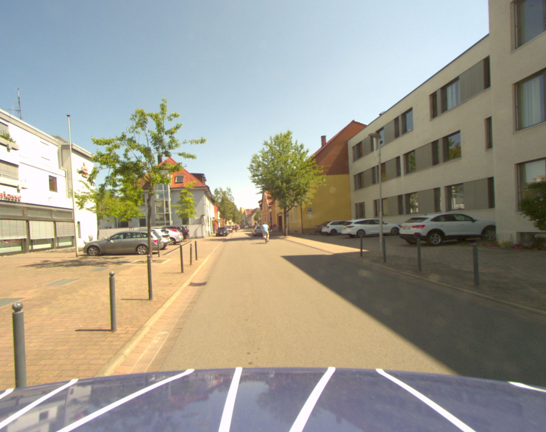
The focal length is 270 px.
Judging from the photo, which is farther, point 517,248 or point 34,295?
point 517,248

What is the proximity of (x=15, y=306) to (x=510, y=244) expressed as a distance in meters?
16.7

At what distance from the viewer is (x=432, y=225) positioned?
1418 cm

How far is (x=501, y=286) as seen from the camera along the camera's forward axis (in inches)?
265

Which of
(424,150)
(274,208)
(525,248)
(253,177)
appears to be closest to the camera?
(525,248)

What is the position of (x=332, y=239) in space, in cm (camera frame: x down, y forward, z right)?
(200, 2393, 479)

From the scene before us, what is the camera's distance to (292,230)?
3943 cm

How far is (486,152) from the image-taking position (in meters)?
17.0

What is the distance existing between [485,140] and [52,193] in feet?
99.7

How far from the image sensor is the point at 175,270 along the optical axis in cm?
1036

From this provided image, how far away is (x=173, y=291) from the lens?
7.07 meters

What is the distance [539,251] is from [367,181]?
20232 millimetres

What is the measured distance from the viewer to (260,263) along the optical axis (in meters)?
11.7

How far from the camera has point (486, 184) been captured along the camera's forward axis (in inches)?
675

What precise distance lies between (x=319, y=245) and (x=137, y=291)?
1347 centimetres

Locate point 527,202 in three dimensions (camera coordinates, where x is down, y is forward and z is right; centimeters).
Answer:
(-41, 1019, 822)

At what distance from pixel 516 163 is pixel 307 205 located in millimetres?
17926

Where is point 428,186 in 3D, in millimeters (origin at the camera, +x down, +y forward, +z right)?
(-2059, 21650, 11001)

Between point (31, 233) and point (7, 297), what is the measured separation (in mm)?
14980

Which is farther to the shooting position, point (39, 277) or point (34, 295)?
point (39, 277)

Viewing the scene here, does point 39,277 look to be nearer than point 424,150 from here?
Yes

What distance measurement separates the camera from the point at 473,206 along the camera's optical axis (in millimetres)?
17939

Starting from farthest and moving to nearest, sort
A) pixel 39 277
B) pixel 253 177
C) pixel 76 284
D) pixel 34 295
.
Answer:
pixel 253 177 > pixel 39 277 > pixel 76 284 > pixel 34 295
